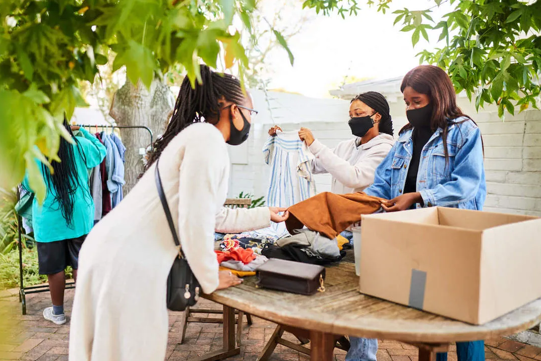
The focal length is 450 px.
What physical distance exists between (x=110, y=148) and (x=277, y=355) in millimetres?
2680

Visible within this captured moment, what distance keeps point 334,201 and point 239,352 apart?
5.73 ft

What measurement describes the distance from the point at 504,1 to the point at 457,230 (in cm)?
172

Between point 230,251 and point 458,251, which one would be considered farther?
point 230,251

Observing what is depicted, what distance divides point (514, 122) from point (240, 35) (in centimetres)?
357

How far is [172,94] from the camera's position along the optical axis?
714 centimetres

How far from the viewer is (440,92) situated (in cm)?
241

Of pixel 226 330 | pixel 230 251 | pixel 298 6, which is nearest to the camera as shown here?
pixel 230 251

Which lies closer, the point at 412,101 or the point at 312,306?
the point at 312,306

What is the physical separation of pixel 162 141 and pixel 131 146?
4.70m

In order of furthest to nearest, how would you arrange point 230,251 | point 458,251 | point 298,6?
point 298,6 → point 230,251 → point 458,251

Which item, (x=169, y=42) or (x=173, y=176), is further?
(x=173, y=176)

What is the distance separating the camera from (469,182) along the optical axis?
2.25 m

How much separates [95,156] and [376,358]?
290 cm

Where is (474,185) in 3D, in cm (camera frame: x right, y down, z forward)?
(98, 2, 225)

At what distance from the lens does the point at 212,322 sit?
3859mm

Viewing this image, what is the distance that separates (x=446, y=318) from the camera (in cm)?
148

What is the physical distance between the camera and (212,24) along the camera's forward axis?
1.04 meters

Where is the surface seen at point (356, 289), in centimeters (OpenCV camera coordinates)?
(33, 43, 181)

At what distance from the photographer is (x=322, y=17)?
1753 cm

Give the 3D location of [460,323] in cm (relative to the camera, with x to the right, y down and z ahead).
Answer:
(58, 44, 143)

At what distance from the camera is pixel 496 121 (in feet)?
13.2

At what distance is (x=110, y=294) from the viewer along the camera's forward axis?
5.39ft
